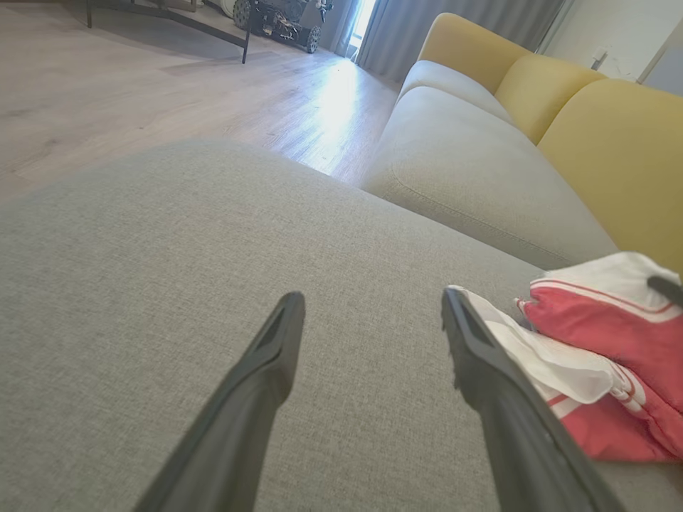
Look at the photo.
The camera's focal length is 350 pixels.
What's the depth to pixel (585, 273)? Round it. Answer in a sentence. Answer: Seen from the camera, pixel (585, 273) lies at a depth of 30 centimetres.
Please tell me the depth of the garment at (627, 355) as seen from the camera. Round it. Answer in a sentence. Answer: The estimated depth of the garment at (627, 355) from the camera is 25 centimetres.
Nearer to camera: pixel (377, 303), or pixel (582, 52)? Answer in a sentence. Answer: Looking at pixel (377, 303) and pixel (582, 52), what sits nearer the lens is pixel (377, 303).
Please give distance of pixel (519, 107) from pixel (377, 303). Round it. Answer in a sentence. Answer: Measured in 3D, the distance from pixel (519, 107) to pixel (377, 303) is 200 centimetres.
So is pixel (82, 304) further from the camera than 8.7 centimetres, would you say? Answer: Yes.
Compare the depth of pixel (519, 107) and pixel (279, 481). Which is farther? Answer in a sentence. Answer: Of pixel (519, 107) and pixel (279, 481), the one farther from the camera is pixel (519, 107).
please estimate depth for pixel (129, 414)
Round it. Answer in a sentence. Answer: By my estimate, pixel (129, 414) is 16 centimetres from the camera.
